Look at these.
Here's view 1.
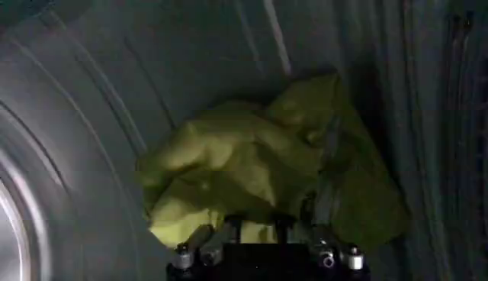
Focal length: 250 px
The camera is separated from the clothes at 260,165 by 19.3 cm.
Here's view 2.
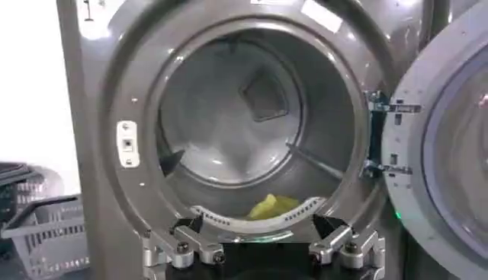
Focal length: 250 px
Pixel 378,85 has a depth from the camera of 22.3 cm.
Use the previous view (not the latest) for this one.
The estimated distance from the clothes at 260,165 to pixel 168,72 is 12.8 cm.
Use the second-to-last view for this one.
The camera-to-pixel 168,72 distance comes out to 23.9 cm.
